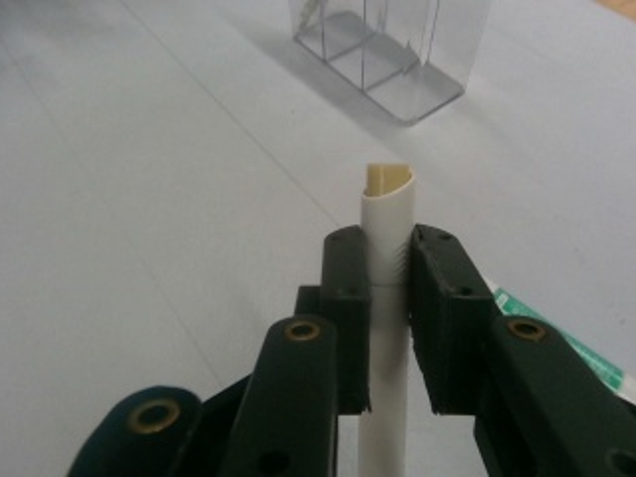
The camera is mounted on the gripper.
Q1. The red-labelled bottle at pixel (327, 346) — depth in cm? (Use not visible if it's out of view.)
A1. not visible

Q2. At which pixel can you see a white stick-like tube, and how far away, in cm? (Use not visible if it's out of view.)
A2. (388, 203), 9.1 cm

